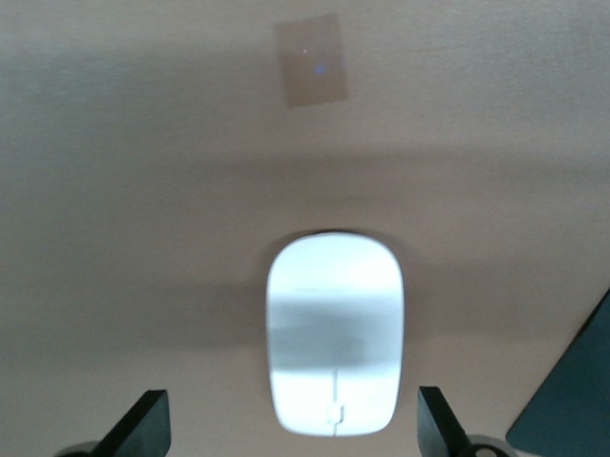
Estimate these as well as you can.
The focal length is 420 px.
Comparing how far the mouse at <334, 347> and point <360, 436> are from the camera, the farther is point <360, 436>.
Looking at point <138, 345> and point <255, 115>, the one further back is point <138, 345>.
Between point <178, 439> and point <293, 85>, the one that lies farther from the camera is point <178, 439>.
